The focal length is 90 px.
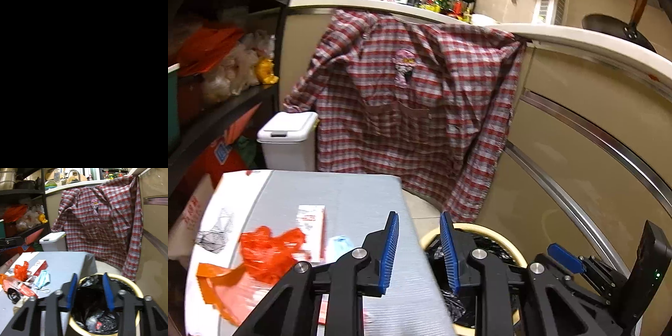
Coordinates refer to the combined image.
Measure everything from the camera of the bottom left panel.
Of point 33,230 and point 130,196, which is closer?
point 130,196

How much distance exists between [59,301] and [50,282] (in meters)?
0.300

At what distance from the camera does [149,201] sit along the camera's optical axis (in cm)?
27.3

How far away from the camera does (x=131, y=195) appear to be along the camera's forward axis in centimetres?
40.6

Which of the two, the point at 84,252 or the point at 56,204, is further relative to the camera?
the point at 56,204

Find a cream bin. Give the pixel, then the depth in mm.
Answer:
(136, 289), 272 mm

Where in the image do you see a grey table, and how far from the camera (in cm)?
(64, 263), 44.4 cm

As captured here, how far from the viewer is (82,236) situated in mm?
920

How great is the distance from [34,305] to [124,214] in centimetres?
56.8

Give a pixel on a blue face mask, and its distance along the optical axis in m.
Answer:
(43, 279), 0.327 m

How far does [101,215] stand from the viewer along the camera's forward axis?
25.87 inches

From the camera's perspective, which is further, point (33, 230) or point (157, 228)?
point (33, 230)

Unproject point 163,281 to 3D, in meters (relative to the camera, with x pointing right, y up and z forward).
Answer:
(0.275, -0.104, 0.209)

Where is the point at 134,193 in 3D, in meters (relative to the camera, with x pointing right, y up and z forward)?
(0.302, 0.362, 0.394)

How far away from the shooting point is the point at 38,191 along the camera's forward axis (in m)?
0.638

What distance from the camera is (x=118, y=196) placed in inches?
17.47

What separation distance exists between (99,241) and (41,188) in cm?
86.3

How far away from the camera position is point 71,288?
0.277ft

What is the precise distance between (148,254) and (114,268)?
0.499 metres

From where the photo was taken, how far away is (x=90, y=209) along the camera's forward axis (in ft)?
2.475
